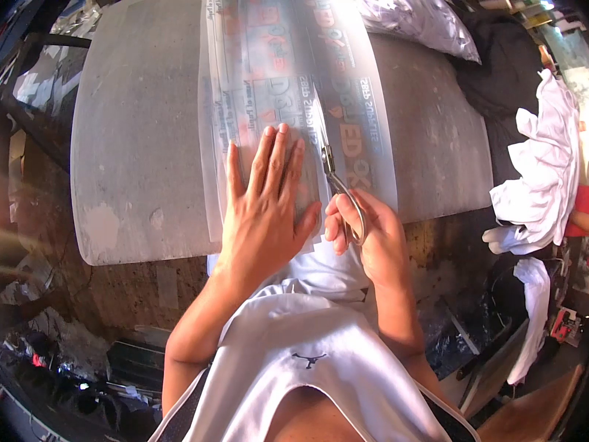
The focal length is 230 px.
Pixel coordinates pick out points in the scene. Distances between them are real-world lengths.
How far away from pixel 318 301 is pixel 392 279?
219 mm

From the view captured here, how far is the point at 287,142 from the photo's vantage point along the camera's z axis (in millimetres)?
290

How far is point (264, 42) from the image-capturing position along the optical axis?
26.4cm

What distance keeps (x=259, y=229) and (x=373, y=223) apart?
0.437ft

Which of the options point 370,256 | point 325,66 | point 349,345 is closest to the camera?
point 370,256

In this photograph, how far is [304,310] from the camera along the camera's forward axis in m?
0.431

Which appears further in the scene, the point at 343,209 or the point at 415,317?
the point at 415,317

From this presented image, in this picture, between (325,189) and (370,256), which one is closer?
(370,256)

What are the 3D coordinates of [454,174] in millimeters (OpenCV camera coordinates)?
(304, -85, 349)

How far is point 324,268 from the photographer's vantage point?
49.3 centimetres

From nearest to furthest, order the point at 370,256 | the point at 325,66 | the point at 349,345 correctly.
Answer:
the point at 370,256
the point at 325,66
the point at 349,345

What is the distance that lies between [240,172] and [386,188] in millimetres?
210

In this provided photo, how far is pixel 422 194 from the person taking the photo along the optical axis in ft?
1.113

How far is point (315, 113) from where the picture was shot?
284 mm

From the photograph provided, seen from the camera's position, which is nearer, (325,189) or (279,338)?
(325,189)

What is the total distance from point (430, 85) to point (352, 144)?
0.786 feet

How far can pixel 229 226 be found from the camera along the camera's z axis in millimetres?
273

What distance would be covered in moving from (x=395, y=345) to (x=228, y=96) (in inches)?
18.78

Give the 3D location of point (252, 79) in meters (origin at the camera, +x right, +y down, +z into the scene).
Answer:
(-0.059, -0.198, 0.273)

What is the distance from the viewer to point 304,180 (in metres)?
0.305

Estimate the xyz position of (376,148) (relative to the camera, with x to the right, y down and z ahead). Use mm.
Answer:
(123, -108, 313)

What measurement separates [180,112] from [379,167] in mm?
297

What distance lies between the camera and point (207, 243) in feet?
0.952
